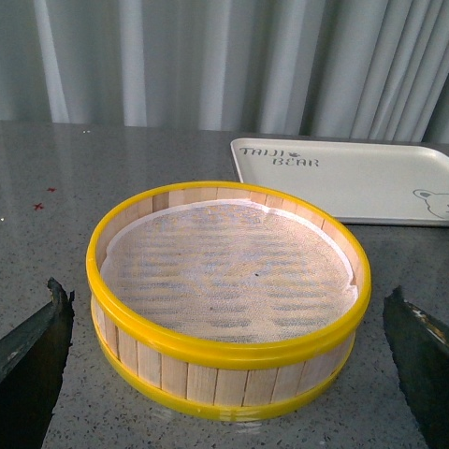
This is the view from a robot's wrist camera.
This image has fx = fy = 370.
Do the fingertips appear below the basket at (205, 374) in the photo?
No.
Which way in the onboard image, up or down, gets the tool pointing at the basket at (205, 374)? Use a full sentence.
Per the wrist feed, pointing the jaws at the basket at (205, 374) needs a move down.
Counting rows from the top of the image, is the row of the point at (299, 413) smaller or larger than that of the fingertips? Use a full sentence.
The row number is larger for the point at (299, 413).
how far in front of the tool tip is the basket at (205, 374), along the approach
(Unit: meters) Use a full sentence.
The approach-axis offset between the TCP and the basket at (205, 374) is 0.068 m.
